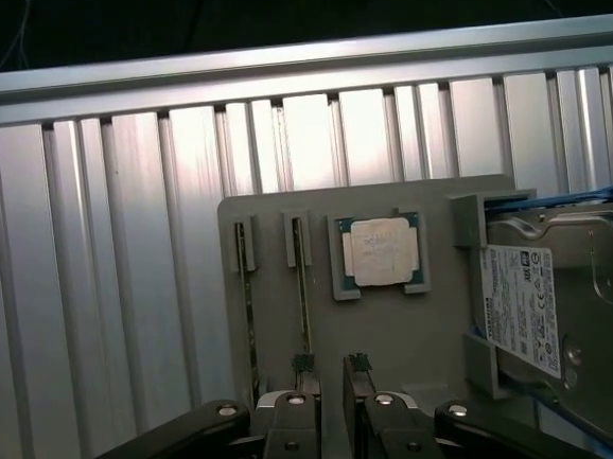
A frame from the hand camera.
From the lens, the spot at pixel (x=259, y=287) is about 0.284 m away.
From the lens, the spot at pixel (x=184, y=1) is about 1.111 m away.
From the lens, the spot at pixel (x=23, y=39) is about 1.126 m away.
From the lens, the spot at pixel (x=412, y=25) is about 1.124 m away.
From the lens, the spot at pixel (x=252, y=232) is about 0.272 m away.
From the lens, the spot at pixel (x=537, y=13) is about 1.154 m away.
